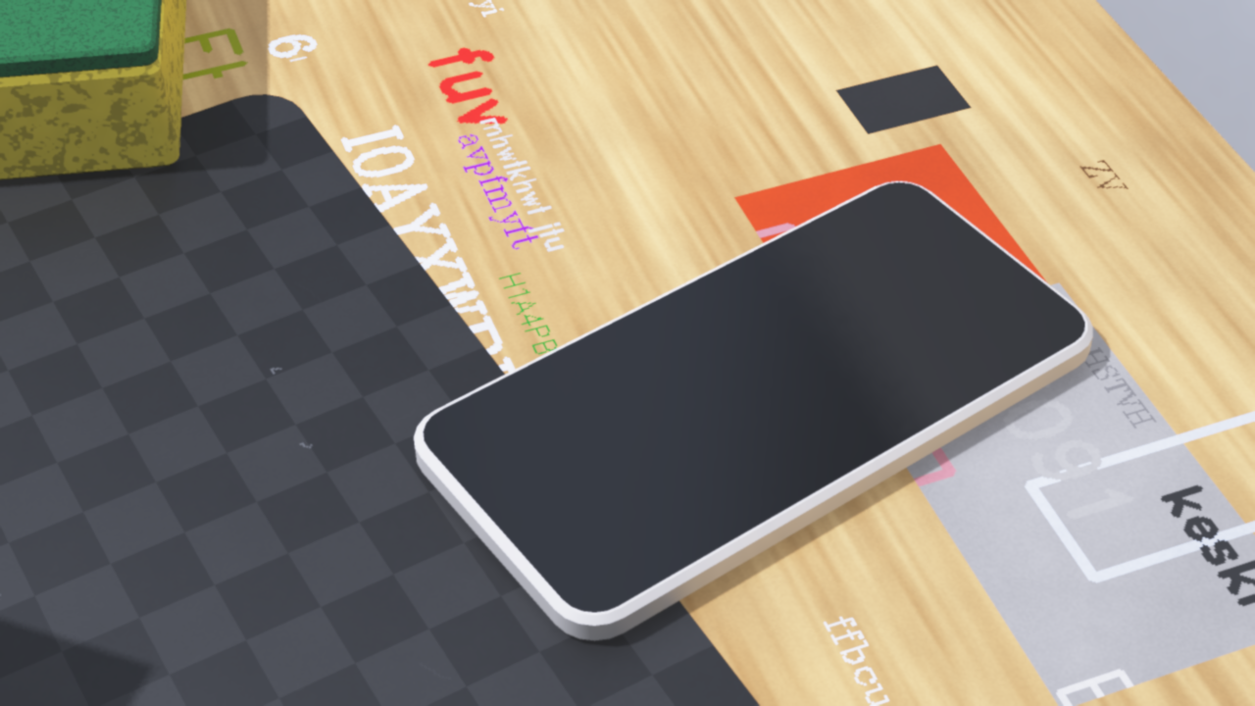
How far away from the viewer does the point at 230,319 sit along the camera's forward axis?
49.0 centimetres

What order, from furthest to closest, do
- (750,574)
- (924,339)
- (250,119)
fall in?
(250,119)
(924,339)
(750,574)

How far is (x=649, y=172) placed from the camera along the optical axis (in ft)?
1.730

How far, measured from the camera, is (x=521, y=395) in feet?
1.510

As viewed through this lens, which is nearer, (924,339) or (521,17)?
(924,339)

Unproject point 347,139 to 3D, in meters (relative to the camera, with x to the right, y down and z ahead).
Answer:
(-0.073, -0.055, 0.538)

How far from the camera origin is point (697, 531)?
17.01 inches

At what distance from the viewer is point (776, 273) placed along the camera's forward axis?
48.8 cm

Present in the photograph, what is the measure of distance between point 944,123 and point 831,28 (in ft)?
0.162

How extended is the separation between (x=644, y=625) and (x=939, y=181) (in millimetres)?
159

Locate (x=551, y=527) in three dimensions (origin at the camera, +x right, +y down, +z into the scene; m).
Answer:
(-0.016, 0.036, 0.433)

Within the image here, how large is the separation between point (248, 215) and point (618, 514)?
14.1cm

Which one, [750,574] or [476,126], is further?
[476,126]

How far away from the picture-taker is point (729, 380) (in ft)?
1.519

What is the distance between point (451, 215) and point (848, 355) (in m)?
0.111

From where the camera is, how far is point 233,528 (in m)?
0.445

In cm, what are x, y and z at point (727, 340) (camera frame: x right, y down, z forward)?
(2.3, -0.3, 47.2)

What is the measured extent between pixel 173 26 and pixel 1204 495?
0.286 meters

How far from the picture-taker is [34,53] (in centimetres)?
50.1

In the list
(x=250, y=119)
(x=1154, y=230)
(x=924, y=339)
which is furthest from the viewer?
(x=250, y=119)

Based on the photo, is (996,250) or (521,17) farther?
(521,17)

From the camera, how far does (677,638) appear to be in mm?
423

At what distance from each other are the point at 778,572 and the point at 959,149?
14.9 centimetres
